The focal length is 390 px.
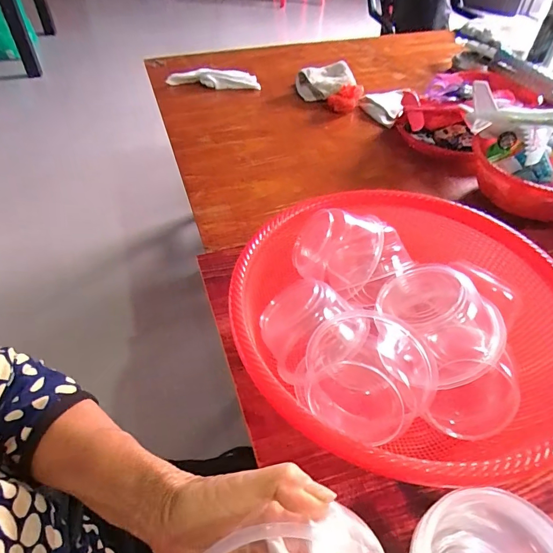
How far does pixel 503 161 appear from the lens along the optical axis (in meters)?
0.677

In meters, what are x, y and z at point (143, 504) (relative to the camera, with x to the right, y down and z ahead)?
(-0.084, 0.145, 0.246)

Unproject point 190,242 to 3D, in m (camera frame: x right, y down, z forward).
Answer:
(-0.315, -0.123, 1.444)

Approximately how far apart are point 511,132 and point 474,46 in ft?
2.308

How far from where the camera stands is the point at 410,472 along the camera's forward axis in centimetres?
28.4

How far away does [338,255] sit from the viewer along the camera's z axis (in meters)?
0.512

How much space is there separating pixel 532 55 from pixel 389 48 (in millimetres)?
435

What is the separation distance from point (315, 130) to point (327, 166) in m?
0.155

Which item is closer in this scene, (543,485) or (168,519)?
(168,519)

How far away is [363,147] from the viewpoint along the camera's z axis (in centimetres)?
85.8

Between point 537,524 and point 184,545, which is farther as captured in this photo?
point 537,524

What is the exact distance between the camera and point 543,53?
3.530 feet

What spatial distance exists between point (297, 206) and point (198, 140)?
46.6 centimetres

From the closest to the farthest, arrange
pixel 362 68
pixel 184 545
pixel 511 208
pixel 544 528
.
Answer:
1. pixel 184 545
2. pixel 544 528
3. pixel 511 208
4. pixel 362 68

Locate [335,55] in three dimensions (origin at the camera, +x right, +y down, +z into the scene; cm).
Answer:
(19.0, -70.9, 128.2)

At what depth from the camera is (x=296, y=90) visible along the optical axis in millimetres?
1069

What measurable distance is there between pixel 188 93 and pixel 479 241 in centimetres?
86.4

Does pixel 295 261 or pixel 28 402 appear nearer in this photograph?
pixel 28 402

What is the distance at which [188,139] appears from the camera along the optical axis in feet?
2.819

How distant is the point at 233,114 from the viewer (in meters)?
0.954

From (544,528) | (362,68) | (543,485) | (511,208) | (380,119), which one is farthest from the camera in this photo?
(362,68)

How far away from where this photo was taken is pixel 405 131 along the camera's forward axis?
848mm

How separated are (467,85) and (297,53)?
72.7 cm
